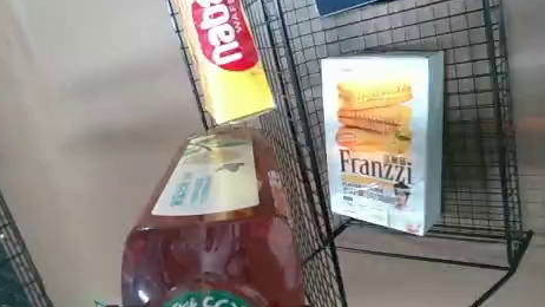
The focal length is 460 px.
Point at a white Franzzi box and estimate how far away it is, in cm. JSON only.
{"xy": [386, 137], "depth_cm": 39.5}
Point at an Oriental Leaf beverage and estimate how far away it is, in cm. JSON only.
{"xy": [211, 236], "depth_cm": 15.0}
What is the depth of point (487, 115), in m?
0.380
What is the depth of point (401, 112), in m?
0.377
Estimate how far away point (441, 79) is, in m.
0.377
